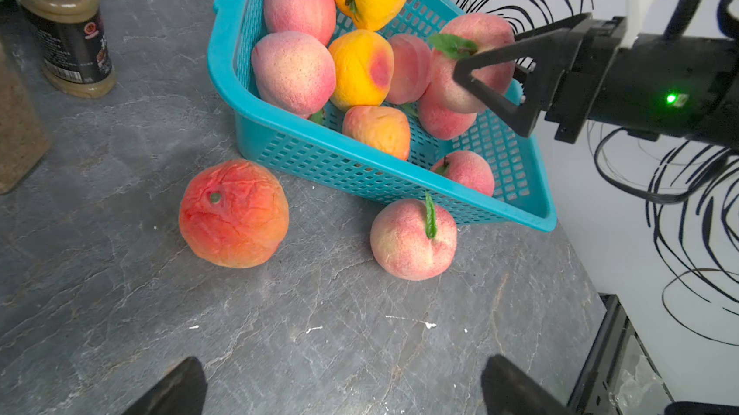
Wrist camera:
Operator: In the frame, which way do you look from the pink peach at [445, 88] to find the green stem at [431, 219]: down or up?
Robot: Down
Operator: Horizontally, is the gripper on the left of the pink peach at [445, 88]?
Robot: Yes
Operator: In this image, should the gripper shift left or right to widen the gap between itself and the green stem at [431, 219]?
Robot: Left
